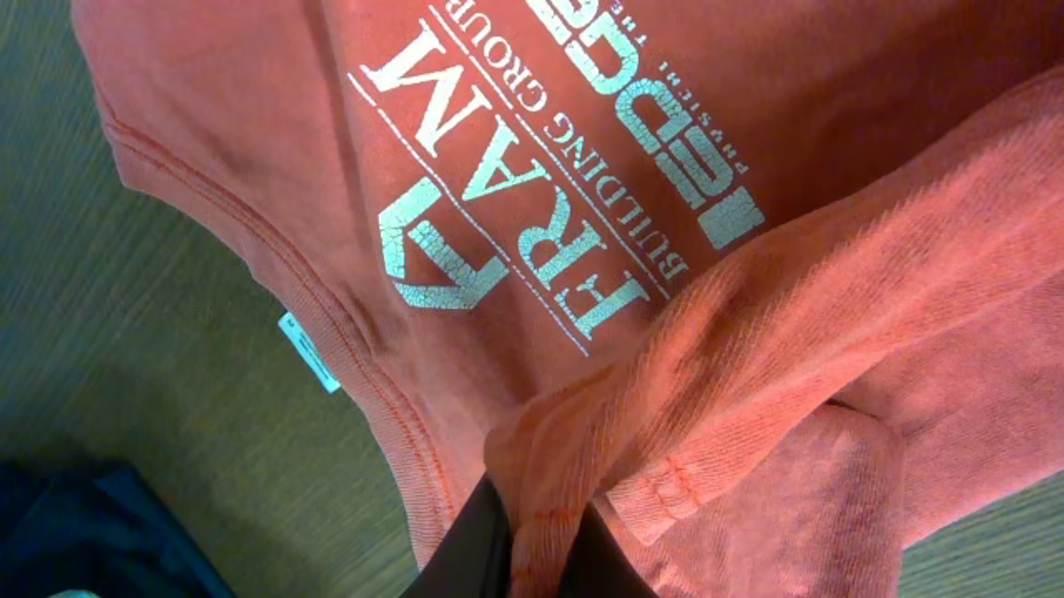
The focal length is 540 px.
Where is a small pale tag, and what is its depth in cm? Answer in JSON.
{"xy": [308, 352], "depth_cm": 20.2}
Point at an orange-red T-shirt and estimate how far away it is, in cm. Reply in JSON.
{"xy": [218, 115], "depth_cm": 18.0}
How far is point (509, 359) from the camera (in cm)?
16.6
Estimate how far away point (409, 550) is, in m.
0.217
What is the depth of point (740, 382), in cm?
11.4
